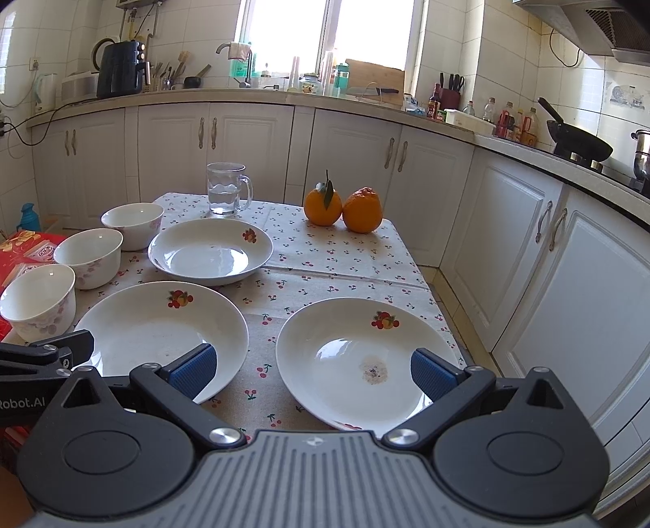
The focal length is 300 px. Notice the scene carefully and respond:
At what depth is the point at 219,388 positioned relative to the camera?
214mm

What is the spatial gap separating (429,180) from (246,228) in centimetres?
107.9

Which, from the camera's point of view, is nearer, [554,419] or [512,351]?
[554,419]

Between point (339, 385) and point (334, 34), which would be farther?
point (334, 34)

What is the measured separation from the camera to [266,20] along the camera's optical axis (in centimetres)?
128.7

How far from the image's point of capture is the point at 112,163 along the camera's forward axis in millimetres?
1186

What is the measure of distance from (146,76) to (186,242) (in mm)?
1260

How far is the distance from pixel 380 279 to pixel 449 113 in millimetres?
1175

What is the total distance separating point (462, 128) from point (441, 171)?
9.22 inches

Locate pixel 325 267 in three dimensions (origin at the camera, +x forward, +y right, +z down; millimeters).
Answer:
(467, 15, -19)

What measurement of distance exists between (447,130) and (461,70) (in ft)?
2.214

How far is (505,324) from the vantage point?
35.86 inches

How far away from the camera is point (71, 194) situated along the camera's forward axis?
124.7 centimetres

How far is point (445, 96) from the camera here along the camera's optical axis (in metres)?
1.364

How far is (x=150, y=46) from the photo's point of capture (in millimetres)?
1214

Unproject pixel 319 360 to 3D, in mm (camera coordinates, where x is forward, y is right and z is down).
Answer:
(294, 4, 81)

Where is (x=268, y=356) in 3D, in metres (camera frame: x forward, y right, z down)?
(0.293, -0.047, 0.077)

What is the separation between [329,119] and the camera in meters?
1.135

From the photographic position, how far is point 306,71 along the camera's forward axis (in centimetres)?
146.0

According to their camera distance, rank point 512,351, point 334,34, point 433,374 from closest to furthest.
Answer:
1. point 433,374
2. point 512,351
3. point 334,34

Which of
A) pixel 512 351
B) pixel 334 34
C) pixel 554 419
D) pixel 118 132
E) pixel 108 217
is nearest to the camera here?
pixel 554 419

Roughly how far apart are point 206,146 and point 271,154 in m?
0.301

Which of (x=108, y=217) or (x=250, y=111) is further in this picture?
(x=250, y=111)
